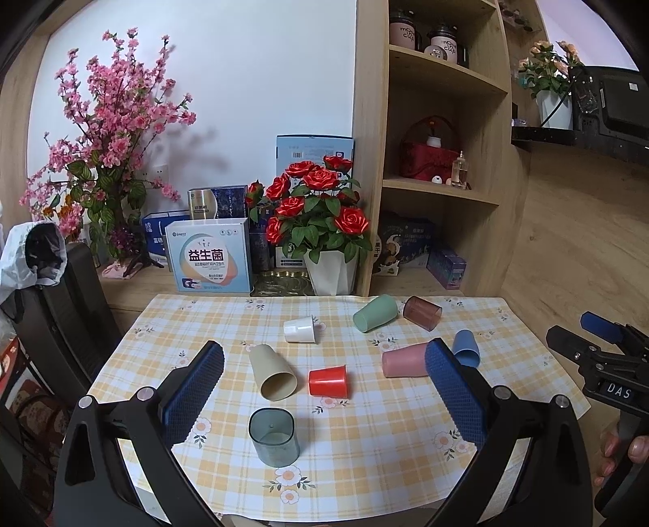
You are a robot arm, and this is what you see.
the checked tablecloth located at (385, 426) observed depth - 36.3 centimetres
estimated depth of the teal cup located at (274, 436) - 33.4 centimetres
the spot at pixel (288, 191) depth from viewpoint - 58.3 centimetres
the spot at pixel (375, 447) depth value - 32.5 centimetres
deeper object, the spot at pixel (436, 269) vs the spot at pixel (497, 384) - the spot at pixel (436, 269)
the spot at pixel (142, 112) depth (from camera) - 53.3 centimetres
the spot at pixel (450, 333) depth estimate - 59.4 centimetres
